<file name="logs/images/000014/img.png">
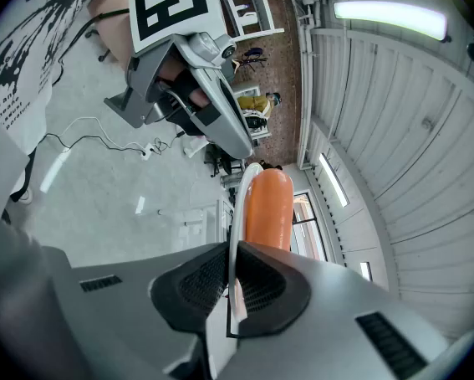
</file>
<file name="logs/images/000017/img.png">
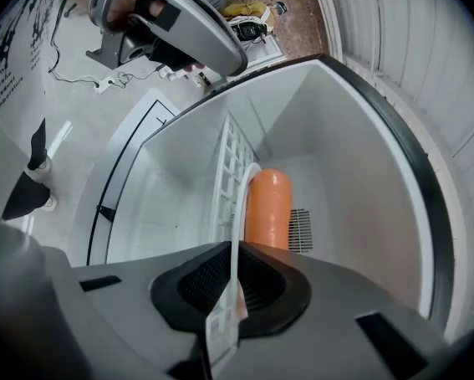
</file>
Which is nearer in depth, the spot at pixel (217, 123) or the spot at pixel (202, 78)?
the spot at pixel (217, 123)
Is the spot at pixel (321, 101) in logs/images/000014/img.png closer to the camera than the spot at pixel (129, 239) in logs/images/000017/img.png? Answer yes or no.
no
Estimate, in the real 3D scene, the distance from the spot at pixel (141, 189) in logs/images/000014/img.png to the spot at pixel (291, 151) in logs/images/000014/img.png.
about 13.4 feet
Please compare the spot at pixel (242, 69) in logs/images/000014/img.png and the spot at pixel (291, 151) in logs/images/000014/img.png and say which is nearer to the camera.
the spot at pixel (242, 69) in logs/images/000014/img.png
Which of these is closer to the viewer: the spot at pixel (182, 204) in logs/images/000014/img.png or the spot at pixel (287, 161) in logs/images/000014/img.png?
the spot at pixel (182, 204) in logs/images/000014/img.png
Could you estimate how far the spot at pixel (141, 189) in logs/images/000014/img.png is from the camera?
about 3.6 feet
